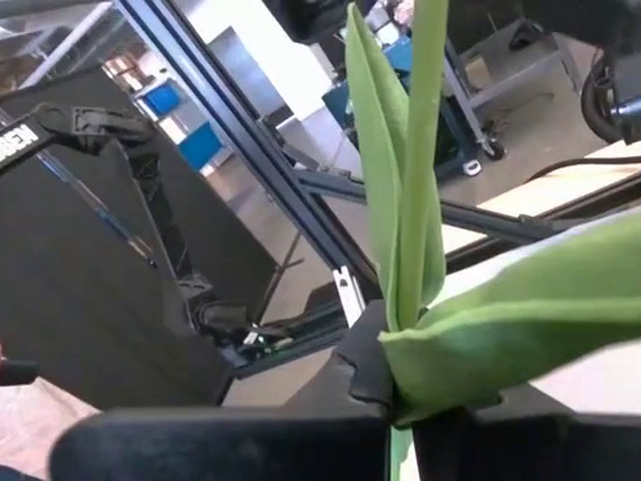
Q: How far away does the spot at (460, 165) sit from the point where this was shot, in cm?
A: 253
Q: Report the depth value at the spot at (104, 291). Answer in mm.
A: 2121
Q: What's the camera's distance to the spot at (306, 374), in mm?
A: 2108
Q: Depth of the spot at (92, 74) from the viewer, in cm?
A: 255
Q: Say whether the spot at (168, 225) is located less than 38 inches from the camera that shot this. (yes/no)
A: Yes.
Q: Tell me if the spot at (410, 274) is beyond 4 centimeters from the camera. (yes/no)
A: Yes.
